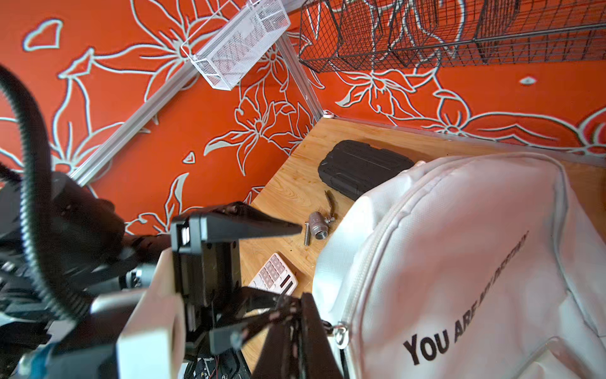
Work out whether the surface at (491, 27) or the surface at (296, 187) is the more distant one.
surface at (296, 187)
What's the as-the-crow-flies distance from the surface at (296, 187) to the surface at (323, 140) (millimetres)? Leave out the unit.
208
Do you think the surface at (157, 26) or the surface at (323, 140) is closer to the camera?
surface at (157, 26)
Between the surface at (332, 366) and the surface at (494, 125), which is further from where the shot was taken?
surface at (494, 125)
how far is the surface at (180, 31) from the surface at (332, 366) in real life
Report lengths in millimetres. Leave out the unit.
748
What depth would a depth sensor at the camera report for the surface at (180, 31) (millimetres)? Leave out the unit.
575
